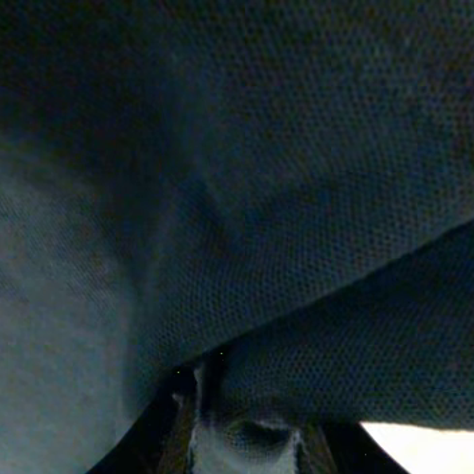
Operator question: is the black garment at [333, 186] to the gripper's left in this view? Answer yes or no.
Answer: no
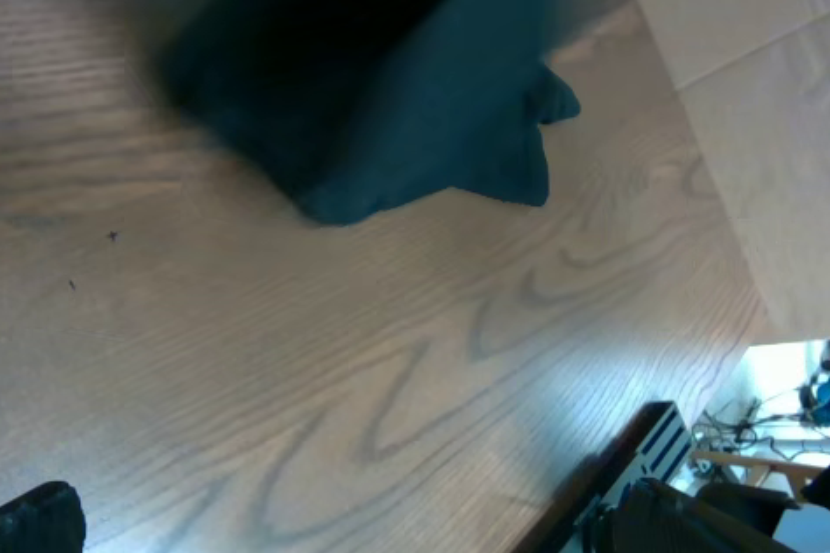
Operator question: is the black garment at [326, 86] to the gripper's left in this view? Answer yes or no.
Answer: yes
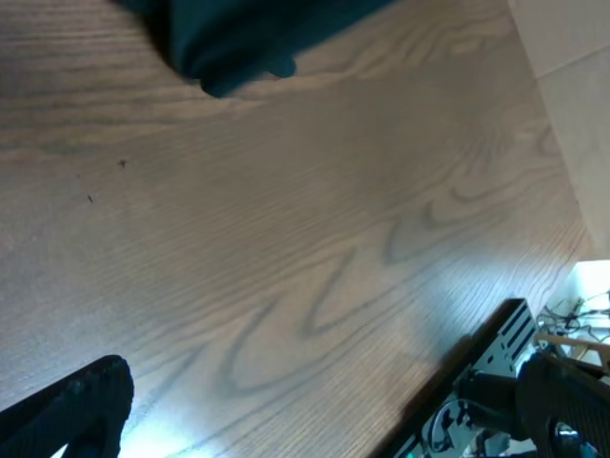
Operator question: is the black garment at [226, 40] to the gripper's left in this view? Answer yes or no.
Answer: yes
